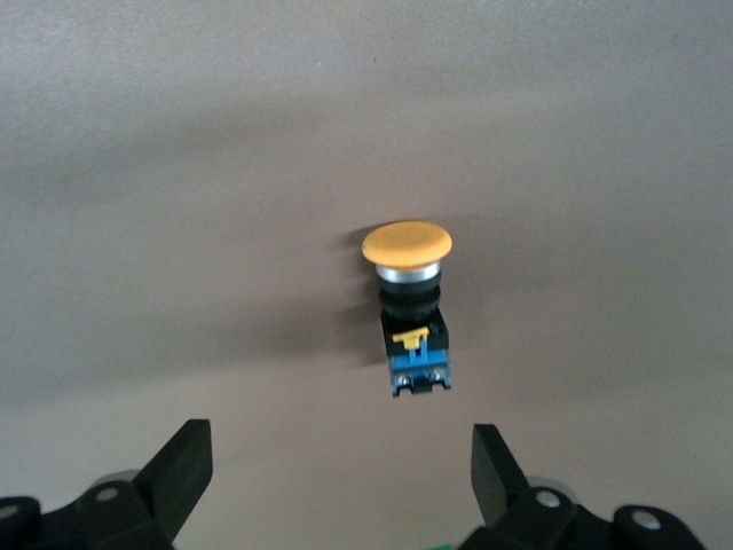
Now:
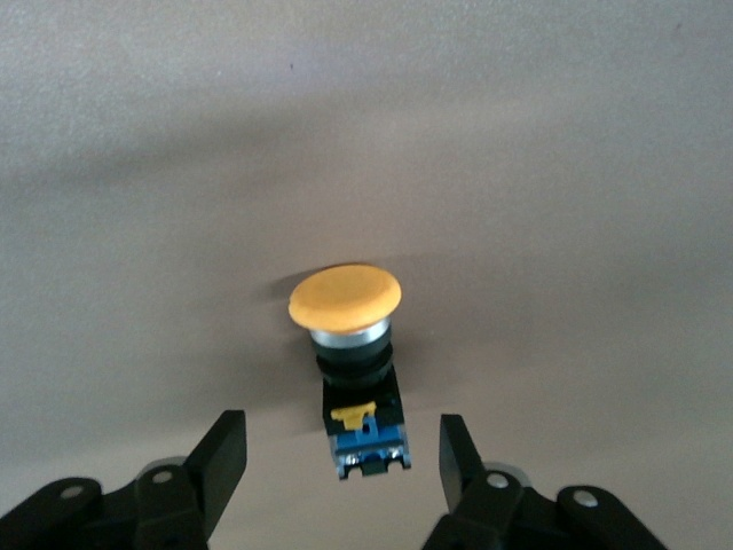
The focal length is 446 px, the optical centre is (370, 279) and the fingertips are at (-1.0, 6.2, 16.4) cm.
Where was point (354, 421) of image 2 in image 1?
[412, 341]
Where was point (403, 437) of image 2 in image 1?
[447, 361]
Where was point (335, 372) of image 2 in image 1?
[396, 304]
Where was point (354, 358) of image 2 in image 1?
[414, 291]
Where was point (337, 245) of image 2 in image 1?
[398, 205]
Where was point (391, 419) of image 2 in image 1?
[439, 344]
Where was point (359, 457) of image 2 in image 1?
[409, 379]
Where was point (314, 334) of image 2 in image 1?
[381, 272]
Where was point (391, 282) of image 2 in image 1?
[444, 233]
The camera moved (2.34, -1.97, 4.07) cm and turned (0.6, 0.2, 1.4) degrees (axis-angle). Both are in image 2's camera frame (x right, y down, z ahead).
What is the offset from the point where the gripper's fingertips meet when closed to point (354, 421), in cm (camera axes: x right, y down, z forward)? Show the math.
Match in image 1: (412, 341)
Lens distortion: small
With the camera's turn undone = (412, 341) rotated by (-0.6, -0.2, -1.4) degrees = (412, 345)
Disparity in y = 345 - 421 = -76 px
Pixels from centre = 345 - 279 = 66 px
Depth = (focal length * move down - pixels from centre * move ahead) / disparity = (446 * (-1.97) - 66 * 4.07) / (-76) = (-878.62 - 268.62) / (-76) = -1147.24 / (-76) = 15.1 cm
Right of the camera = (x - centre x) * depth / focal length = (354 - 370) * 15.1 / 446 = -0.5 cm
Down from the camera = (y - centre y) * depth / focal length = (421 - 279) * 15.1 / 446 = 4.8 cm
From the fingertips = (right, down, depth) - fingertips = (-0.5, 4.8, 15.1) - (-1.0, 6.2, 16.4) = (0.5, -1.4, -1.3) cm
Between the fingers? maybe
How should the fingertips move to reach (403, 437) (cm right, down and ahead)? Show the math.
Match in image 1: (447, 361)
Lens distortion: small
With the camera's turn undone = (447, 361) rotated by (-0.6, -0.2, -1.4) degrees = (448, 364)
Disparity in y = 364 - 437 = -73 px
Pixels from centre = 364 - 279 = 85 px
Depth = (focal length * move down - pixels from centre * move ahead) / disparity = (446 * (-1.97) - 85 * 4.07) / (-73) = (-878.62 - 345.95) / (-73) = -1224.57 / (-73) = 16.8 cm
Right of the camera = (x - centre x) * depth / focal length = (403 - 370) * 16.8 / 446 = 1.2 cm
Down from the camera = (y - centre y) * depth / focal length = (437 - 279) * 16.8 / 446 = 6.0 cm
From the fingertips = (right, down, depth) - fingertips = (1.2, 6.0, 16.8) - (-1.0, 6.2, 16.4) = (2.2, -0.2, 0.4) cm
Between the fingers? maybe
